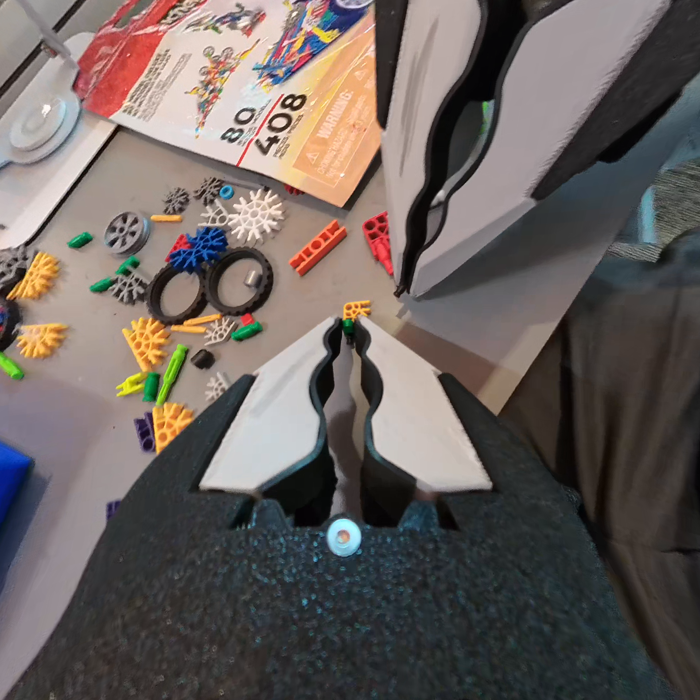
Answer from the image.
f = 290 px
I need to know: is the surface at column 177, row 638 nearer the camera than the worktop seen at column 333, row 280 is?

Yes.

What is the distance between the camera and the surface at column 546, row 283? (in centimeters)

14.1 centimeters.

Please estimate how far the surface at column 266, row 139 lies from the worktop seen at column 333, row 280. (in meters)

0.109 meters.

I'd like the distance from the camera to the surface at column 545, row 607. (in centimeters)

4.3 centimeters.

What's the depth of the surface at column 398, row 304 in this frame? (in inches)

6.2 inches.

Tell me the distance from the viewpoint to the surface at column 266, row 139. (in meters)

0.191 meters.

